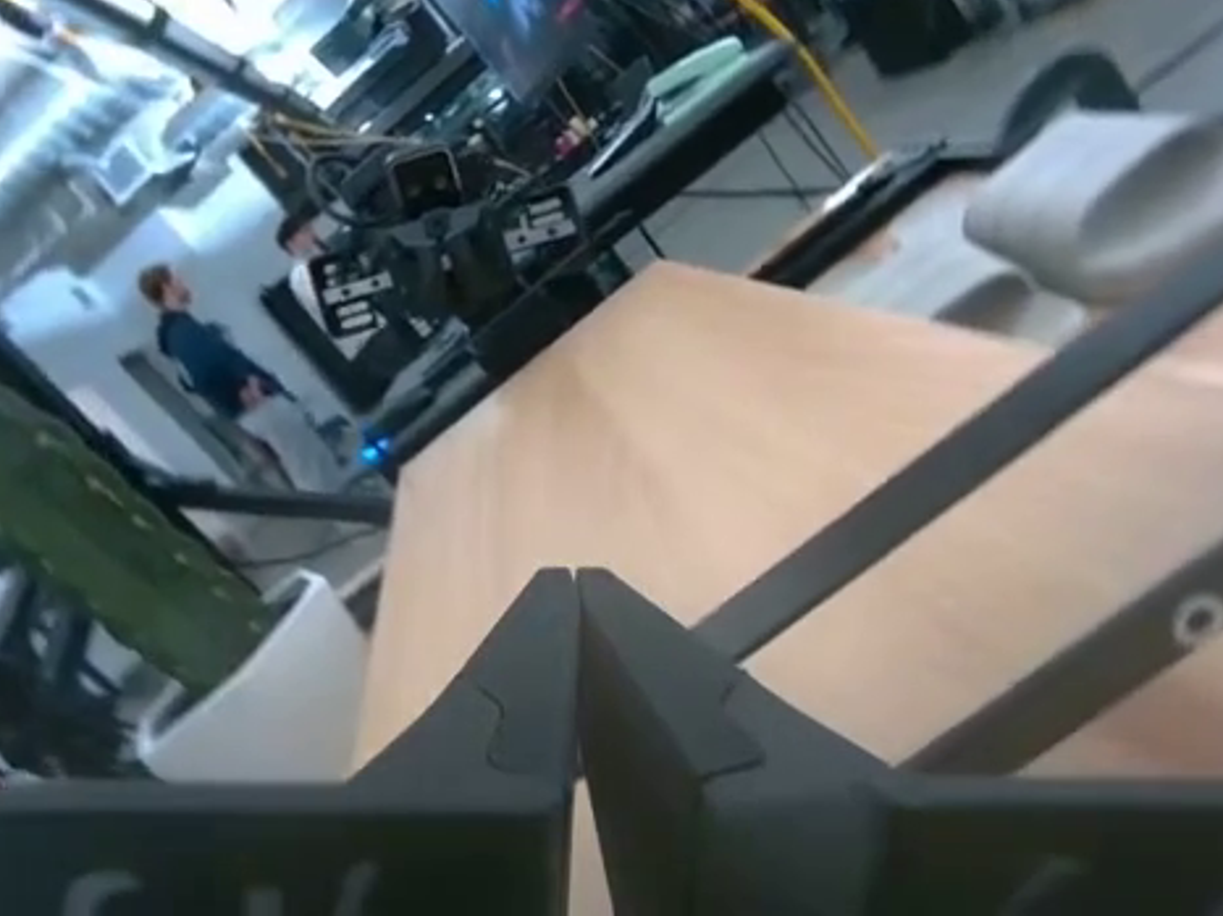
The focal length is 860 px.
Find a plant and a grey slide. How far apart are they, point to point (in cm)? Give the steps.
Plant: at (64, 507), depth ≈ 44.1 cm
Grey slide: at (1127, 187), depth ≈ 41.5 cm
Gap in the image plane ≈ 55.7 cm
Depth gap = 44.1 - 41.5 = 2.6 cm
Distance = √(gap in the image plane² + depth gap²) = √(55.7² + 2.6²) = 55.8 cm
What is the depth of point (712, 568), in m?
0.19
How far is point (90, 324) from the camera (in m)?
4.47
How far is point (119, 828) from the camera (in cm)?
3.5
